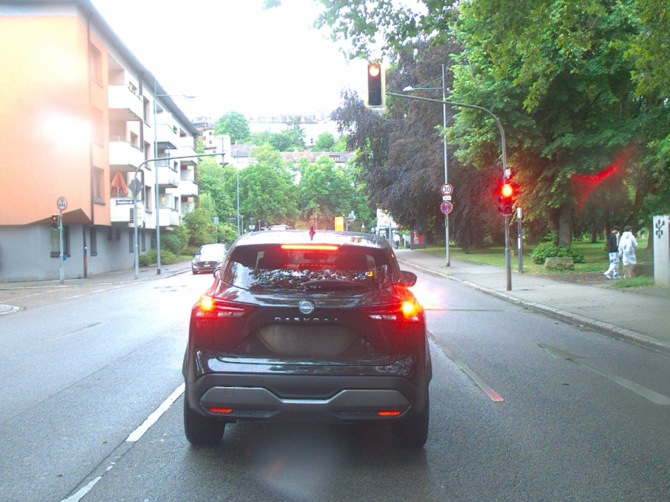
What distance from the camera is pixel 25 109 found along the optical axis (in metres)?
33.3

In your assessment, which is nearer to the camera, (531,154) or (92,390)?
(92,390)

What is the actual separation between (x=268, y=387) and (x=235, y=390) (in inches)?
9.0

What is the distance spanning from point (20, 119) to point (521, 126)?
21.9 m

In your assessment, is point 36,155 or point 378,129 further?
point 378,129

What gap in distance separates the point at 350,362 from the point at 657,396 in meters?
4.24

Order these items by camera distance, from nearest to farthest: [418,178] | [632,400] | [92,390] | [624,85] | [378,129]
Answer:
1. [632,400]
2. [92,390]
3. [624,85]
4. [418,178]
5. [378,129]

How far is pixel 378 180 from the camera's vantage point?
59.0 meters

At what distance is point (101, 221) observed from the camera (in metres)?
36.9

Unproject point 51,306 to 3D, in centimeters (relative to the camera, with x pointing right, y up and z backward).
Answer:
(-776, -145, -2090)

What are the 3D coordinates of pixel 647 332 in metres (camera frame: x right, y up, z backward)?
(5.06, -1.27, -12.29)

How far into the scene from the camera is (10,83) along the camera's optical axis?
33196mm

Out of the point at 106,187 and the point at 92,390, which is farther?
the point at 106,187

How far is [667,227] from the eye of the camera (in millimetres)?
20170

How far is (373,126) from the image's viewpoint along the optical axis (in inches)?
2470

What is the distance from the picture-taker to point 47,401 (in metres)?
7.54

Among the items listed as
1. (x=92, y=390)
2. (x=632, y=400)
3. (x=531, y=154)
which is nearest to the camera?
(x=632, y=400)

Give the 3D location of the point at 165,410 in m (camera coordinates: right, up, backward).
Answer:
(-1.57, -1.41, -7.07)

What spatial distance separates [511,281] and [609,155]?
410 inches

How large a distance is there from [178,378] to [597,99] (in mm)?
28027

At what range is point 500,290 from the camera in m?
22.9

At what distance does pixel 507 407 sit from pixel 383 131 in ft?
188

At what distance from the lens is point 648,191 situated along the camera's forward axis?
31.9 meters
